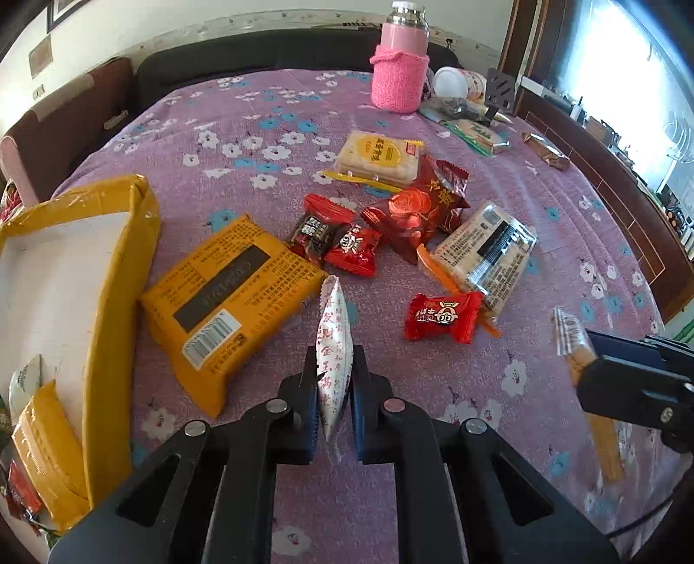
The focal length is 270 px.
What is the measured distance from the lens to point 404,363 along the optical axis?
0.13 meters

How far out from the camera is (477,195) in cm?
22.6

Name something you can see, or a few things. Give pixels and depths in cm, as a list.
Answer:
- yellow box (126, 260): 11.5 cm
- thin white snack packet (333, 343): 10.0 cm
- rose (410, 221): 16.5 cm
- knitted sleeve (399, 74): 28.1 cm
- big yellow cracker pack (226, 304): 12.3 cm

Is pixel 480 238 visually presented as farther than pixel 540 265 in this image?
No

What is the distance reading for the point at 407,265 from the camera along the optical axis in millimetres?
171

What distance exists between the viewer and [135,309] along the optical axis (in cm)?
12.4

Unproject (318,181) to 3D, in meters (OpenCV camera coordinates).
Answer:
(-0.013, -0.086, 0.210)

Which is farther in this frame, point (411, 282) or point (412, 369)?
point (411, 282)

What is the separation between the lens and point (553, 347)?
14.2 centimetres

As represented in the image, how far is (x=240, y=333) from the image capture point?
0.380ft

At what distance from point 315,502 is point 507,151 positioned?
45.6cm

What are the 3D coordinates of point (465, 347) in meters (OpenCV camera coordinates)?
(0.077, 0.037, 0.140)

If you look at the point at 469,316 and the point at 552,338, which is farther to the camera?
the point at 552,338

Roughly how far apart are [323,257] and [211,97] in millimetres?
438

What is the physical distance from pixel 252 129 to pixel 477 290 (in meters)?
0.26

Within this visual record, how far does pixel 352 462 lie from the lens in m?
0.10

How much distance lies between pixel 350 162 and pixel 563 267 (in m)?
0.23

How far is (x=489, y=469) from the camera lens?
48mm
